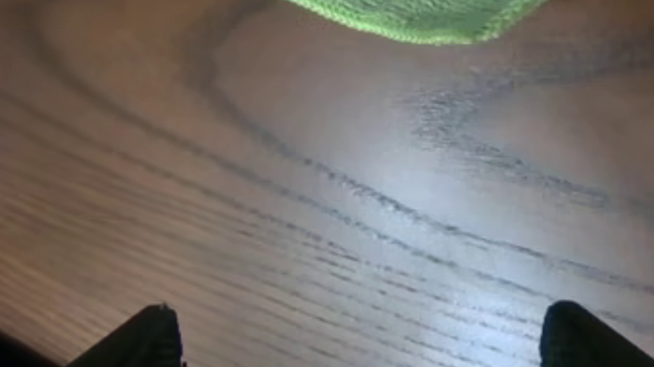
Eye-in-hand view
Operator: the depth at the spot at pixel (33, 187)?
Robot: Around 11.5in
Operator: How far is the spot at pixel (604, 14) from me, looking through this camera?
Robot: Around 6.0in
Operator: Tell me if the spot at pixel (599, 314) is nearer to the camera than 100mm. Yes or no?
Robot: No
